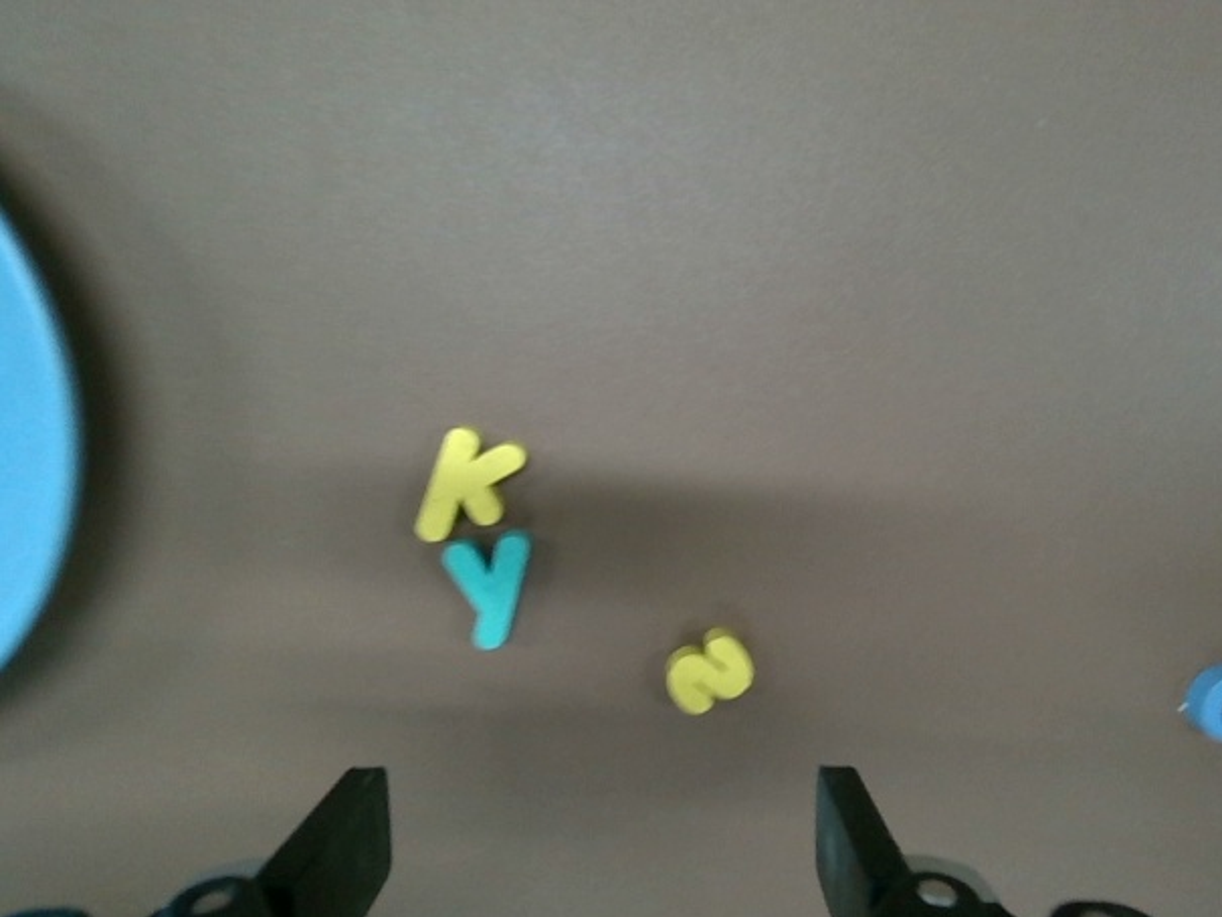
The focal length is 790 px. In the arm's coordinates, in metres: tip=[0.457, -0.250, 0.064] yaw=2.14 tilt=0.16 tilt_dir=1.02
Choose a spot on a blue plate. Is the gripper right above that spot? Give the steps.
Blue plate: pixel (37, 392)
Spot straight below the gripper: (600, 644)
Error right in the picture ≈ -0.144 m
Error up in the picture ≈ 0.081 m
Picture right, in the arm's axes = (cos(yaw), sin(yaw)) = (cos(2.14), sin(2.14)) = (-0.539, 0.842)
Picture up, in the arm's axes = (-sin(yaw), cos(yaw)) = (-0.842, -0.539)
Move = error right × picture right + error up × picture up = -0.144 × (-0.539, 0.842) + 0.081 × (-0.842, -0.539) = (0.009, -0.165) m
New position = tip + move = (0.457, -0.250) + (0.009, -0.165) = (0.466, -0.415) m
Distance to move = √(0.009² + (-0.165)²) = 0.165 m
Lined up (within 0.02 m)? 0.165 ≥ 0.02, so no
